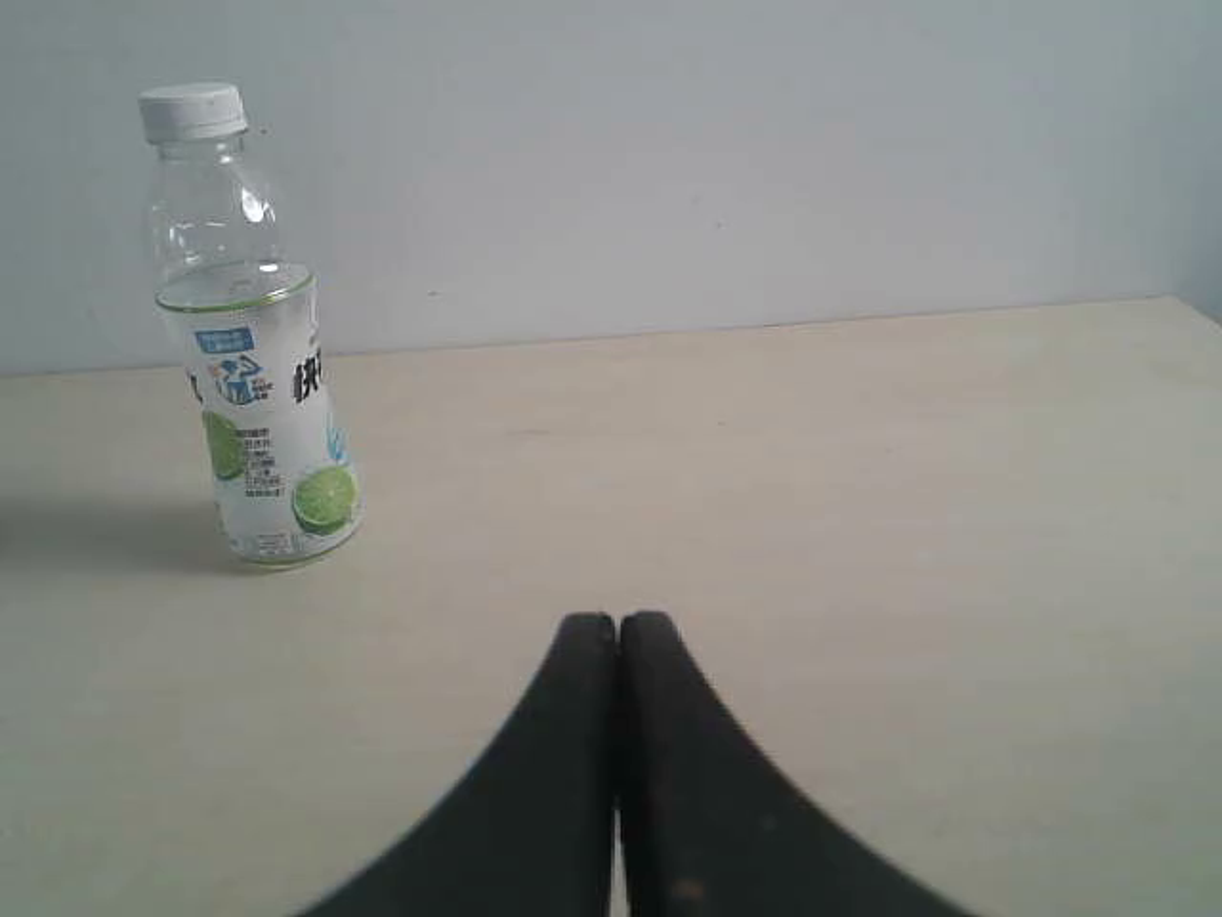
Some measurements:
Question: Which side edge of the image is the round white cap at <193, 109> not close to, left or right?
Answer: Right

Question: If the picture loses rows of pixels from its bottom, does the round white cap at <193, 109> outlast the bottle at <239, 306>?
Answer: Yes

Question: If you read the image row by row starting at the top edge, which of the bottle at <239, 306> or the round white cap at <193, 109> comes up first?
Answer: The round white cap

